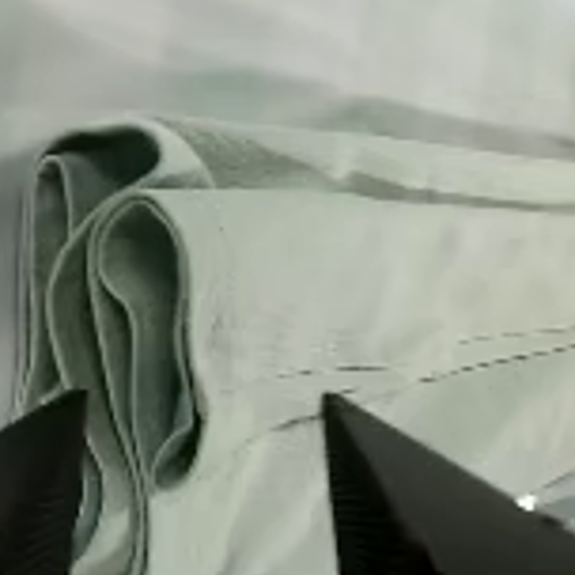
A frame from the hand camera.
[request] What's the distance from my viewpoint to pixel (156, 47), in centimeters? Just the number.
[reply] 21.6
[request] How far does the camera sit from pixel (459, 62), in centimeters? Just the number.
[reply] 32.3
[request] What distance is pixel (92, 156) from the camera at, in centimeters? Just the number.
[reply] 20.3
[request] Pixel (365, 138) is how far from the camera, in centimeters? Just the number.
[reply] 28.3
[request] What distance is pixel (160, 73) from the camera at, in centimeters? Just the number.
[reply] 21.9
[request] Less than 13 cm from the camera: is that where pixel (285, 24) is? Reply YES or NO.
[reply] NO.
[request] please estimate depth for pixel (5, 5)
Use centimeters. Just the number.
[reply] 18.3
